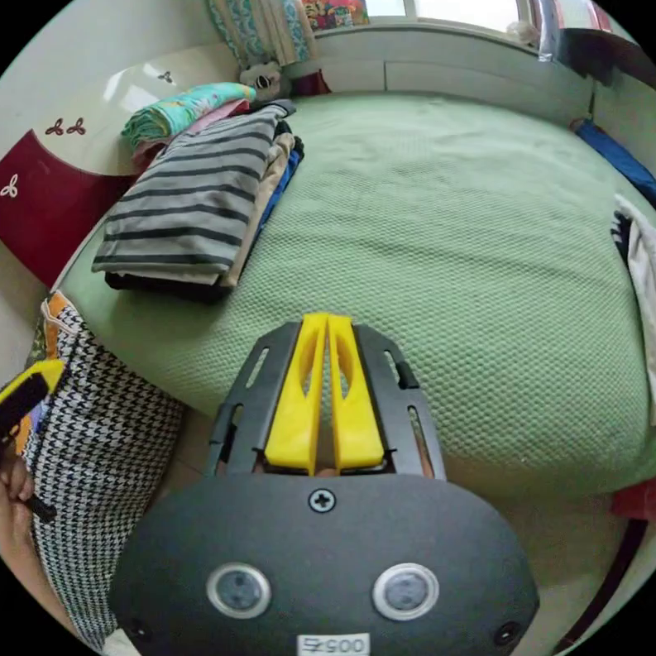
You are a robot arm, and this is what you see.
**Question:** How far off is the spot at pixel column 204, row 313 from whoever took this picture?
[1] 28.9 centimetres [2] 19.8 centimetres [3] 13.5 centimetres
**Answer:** 1

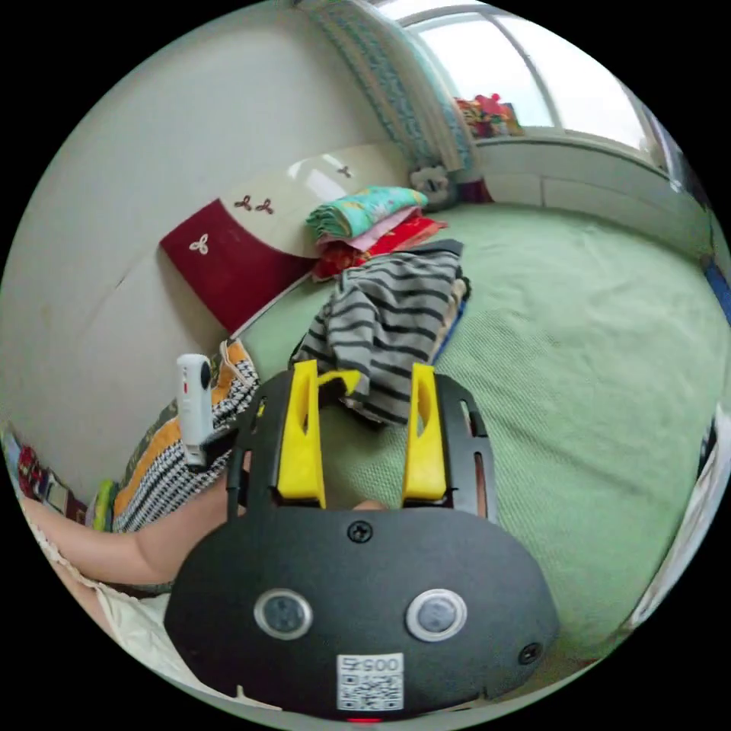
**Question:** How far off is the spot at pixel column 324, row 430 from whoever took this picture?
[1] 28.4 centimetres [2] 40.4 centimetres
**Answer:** 2

